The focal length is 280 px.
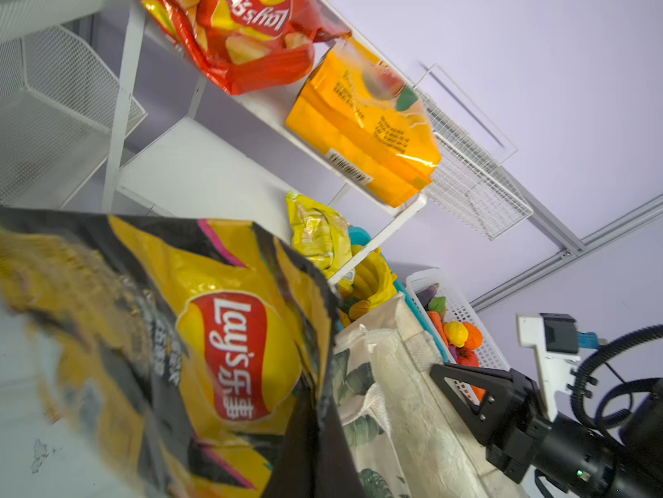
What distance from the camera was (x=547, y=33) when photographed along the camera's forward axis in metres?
0.47

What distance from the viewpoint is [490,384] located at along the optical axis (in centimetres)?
30.4

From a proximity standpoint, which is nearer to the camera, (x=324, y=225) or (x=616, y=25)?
(x=324, y=225)

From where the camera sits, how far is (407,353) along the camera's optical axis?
34.6cm

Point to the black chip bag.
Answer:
(228, 345)

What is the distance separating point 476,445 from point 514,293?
73.2cm

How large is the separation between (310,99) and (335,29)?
0.264 ft

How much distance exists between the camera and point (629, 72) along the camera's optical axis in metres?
0.51

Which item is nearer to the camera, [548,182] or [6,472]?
[6,472]

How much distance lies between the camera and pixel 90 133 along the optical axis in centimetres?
34.0

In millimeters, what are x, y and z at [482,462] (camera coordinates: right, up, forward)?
(173, -228, 333)

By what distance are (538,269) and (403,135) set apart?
2.845ft

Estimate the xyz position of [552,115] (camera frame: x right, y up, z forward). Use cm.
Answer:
(42.4, 24.0, 55.9)

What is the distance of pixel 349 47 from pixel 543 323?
0.31 m

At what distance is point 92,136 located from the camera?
1.111 ft

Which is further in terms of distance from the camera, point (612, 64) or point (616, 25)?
point (612, 64)

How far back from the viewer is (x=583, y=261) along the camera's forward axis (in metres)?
0.82

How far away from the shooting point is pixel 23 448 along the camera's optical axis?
0.26m
